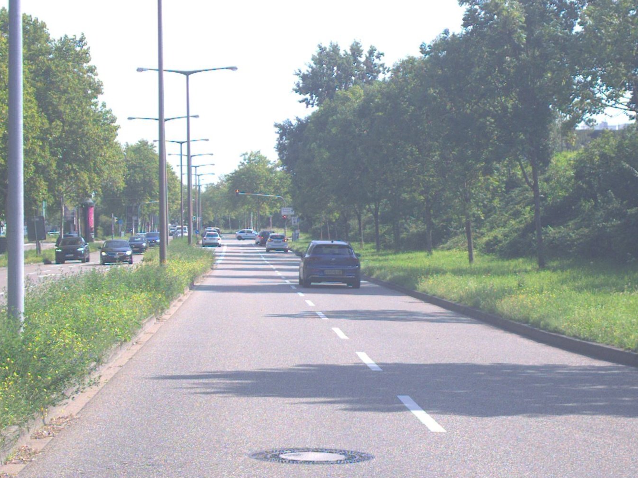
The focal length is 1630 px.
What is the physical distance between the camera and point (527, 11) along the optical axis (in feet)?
152

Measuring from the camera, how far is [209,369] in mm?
18706

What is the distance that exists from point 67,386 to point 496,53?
117 ft

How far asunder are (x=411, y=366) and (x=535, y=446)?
7248 millimetres

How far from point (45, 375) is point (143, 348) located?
1059 centimetres

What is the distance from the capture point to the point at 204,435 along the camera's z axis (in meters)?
12.5

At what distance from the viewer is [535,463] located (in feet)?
36.9

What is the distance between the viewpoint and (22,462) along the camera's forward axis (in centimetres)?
1066

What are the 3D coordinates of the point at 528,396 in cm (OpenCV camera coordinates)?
(206, 154, 1605)

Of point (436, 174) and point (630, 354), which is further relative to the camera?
point (436, 174)

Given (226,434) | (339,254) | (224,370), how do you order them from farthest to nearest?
(339,254) > (224,370) > (226,434)

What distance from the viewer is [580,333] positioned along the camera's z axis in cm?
2386

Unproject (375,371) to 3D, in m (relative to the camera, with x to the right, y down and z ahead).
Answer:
(0.65, 1.52, 18.73)

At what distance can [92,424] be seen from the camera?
1311 centimetres

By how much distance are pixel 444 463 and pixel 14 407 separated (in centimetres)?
294

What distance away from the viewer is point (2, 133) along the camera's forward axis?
6271cm

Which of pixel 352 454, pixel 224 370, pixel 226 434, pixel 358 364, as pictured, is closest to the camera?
pixel 352 454

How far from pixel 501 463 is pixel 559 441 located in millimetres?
1273

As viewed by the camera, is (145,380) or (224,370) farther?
(224,370)

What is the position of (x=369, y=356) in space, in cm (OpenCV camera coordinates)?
(66, 151, 2112)

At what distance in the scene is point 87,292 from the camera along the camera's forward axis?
92.2 feet

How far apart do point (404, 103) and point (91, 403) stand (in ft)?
167

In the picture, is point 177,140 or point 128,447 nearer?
point 128,447
